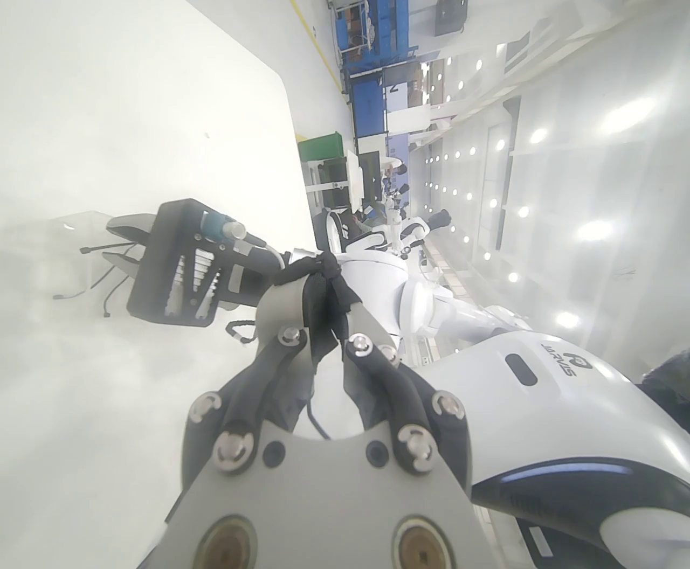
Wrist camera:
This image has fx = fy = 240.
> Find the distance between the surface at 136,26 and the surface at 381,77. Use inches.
239.0in
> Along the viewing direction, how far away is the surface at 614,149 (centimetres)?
338.8cm
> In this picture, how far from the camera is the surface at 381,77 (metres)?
4.840m
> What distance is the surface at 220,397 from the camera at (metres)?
0.075m
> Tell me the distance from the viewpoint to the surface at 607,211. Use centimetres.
354.4cm
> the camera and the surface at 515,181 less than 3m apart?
No
